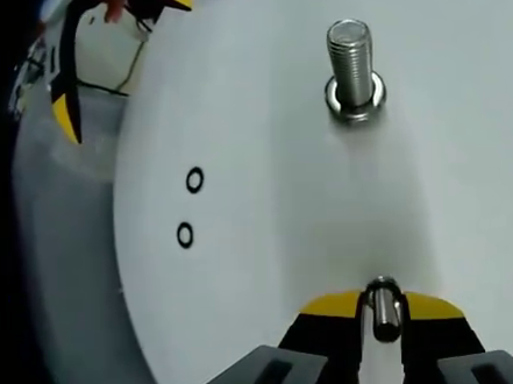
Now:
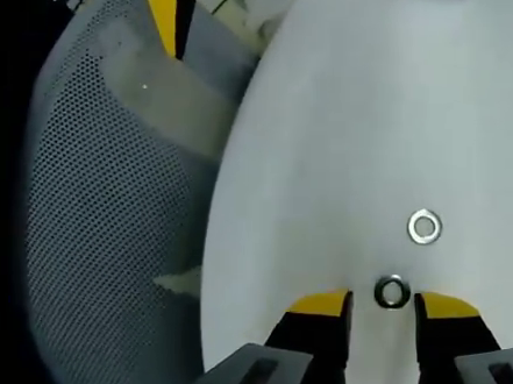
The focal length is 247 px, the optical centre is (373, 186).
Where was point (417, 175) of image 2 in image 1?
[190, 143]
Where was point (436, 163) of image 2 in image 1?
[202, 129]
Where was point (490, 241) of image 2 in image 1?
[239, 175]
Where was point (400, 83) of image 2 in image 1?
[188, 80]
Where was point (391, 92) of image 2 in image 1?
[182, 91]
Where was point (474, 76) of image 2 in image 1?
[241, 42]
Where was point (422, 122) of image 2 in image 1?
[196, 103]
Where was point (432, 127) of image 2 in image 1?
[201, 103]
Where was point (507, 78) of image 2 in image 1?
[274, 26]
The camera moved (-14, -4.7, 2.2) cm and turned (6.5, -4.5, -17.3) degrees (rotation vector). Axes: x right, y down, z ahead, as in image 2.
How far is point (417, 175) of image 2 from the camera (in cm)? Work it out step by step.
Match in image 1: (190, 143)
Lens distortion: too large to triangulate
Depth ~ 14.3 cm
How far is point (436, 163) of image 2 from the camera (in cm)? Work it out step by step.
Match in image 1: (202, 129)
Lens distortion: too large to triangulate
Depth ~ 14.6 cm
